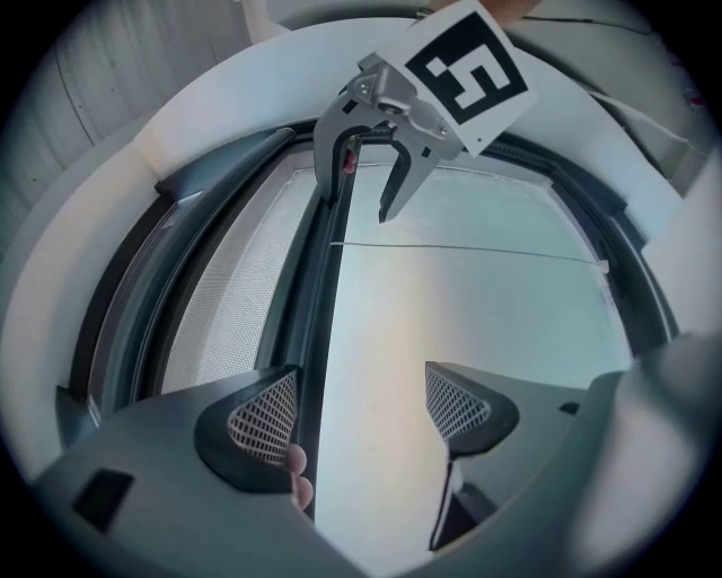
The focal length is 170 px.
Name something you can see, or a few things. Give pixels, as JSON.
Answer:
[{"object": "bar", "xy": [322, 306]}]

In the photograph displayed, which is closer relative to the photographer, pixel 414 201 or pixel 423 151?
pixel 423 151

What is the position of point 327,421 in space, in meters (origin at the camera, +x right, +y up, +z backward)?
(-0.030, -0.125, -0.132)

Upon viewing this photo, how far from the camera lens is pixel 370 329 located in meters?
0.18

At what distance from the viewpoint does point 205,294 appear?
16.9 cm

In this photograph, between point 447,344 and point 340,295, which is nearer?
point 447,344

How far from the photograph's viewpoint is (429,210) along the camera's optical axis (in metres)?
0.27

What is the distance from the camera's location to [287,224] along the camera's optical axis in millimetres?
276

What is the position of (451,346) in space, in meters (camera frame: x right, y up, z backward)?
(0.094, -0.061, -0.158)

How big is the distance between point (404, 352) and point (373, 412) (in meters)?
0.06

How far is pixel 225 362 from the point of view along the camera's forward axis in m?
0.16

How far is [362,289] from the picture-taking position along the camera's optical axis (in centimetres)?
20.0

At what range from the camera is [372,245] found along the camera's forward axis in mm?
234

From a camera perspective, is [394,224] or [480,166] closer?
[394,224]

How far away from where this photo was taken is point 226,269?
0.667 feet

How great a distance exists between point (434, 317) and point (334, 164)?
18.5 centimetres

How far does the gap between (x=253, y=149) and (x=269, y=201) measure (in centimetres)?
10.7

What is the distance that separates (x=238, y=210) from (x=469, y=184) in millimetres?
450
